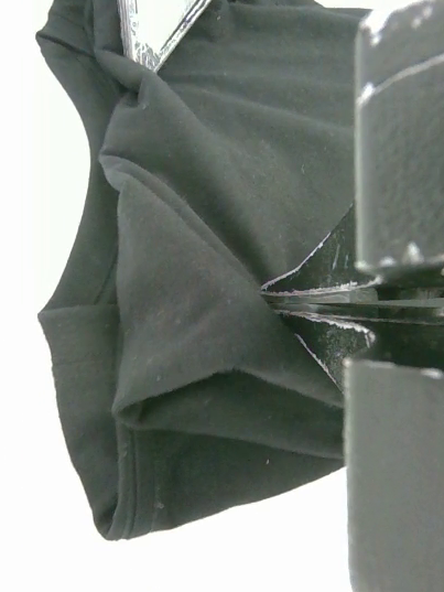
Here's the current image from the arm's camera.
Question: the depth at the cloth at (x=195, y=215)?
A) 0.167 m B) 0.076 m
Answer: A

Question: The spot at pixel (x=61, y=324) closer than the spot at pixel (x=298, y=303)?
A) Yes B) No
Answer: B

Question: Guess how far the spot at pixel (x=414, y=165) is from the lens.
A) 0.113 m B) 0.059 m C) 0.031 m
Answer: C

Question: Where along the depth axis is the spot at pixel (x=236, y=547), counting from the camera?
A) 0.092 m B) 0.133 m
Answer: B

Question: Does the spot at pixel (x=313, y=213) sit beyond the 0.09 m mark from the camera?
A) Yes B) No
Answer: A

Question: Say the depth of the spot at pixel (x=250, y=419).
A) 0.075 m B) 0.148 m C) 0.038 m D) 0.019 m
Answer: B

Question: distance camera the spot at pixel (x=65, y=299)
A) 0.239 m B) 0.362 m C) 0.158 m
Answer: C

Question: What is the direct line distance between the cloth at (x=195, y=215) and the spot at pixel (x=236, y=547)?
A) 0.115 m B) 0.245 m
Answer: A

